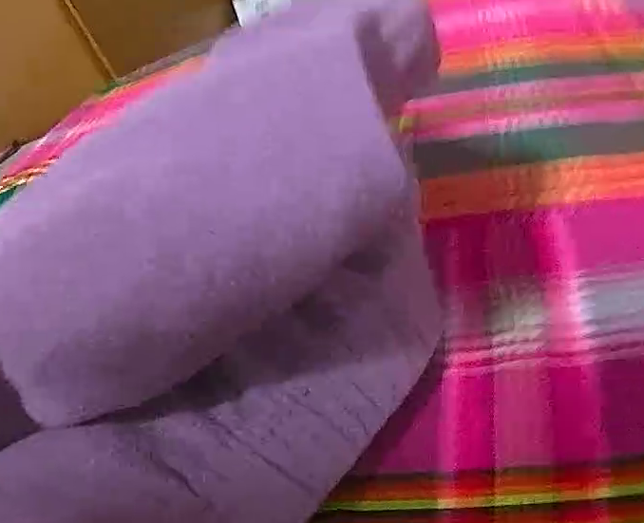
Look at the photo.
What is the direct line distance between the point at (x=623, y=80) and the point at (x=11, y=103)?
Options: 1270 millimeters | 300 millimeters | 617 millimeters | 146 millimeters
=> 1270 millimeters
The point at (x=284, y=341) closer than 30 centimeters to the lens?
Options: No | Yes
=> Yes
